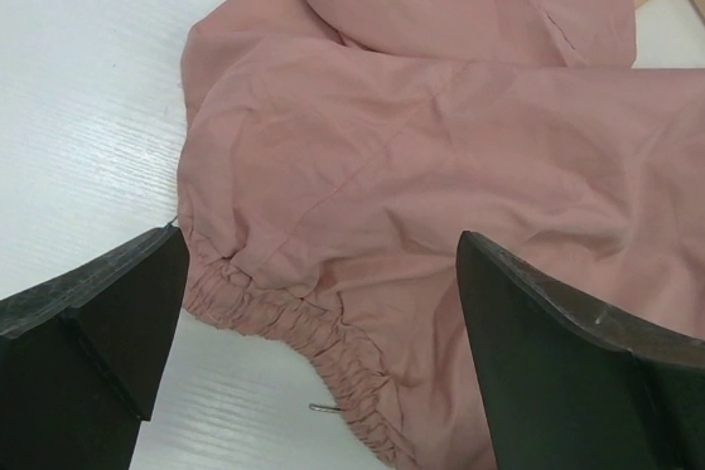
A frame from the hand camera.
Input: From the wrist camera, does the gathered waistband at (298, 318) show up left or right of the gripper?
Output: I'm going with left.
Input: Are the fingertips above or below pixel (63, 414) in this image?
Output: The fingertips appear above pixel (63, 414) in the image.
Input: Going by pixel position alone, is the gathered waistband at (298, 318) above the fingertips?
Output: No.
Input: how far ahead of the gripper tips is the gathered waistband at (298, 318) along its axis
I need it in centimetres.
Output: About 5.1 cm along the axis.
